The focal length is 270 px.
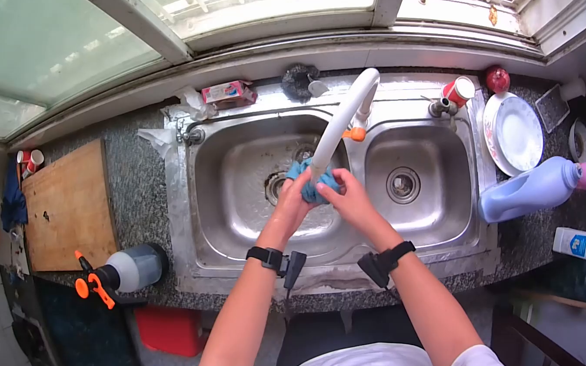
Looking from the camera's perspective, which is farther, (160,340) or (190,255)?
(160,340)

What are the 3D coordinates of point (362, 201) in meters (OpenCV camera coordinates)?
(0.124, 0.033, 0.469)

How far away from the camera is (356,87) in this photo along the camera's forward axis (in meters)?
0.314

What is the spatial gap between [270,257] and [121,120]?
24.69 inches

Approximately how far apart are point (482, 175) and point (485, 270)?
255 millimetres

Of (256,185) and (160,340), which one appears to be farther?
(160,340)

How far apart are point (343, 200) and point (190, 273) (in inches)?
17.43

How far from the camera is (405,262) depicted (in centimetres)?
39.3

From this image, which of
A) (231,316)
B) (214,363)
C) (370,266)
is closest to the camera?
(214,363)

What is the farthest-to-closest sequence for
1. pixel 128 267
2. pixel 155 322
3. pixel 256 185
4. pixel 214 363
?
pixel 155 322
pixel 256 185
pixel 128 267
pixel 214 363

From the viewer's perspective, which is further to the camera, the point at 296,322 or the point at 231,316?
the point at 296,322

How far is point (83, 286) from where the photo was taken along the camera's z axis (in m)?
0.379

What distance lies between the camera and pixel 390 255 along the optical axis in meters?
0.407

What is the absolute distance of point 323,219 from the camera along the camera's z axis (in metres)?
0.792

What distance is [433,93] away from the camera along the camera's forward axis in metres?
0.581

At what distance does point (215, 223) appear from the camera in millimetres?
744

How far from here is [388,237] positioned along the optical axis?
42.2cm

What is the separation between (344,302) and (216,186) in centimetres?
49.4

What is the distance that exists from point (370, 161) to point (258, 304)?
1.705 ft

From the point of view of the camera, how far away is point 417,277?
37.2 cm

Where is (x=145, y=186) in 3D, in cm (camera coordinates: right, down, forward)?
(-40.9, 0.9, 66.2)

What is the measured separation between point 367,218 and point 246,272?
22.5 centimetres

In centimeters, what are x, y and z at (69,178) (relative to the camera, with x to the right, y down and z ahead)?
(-74.6, -1.9, 66.5)
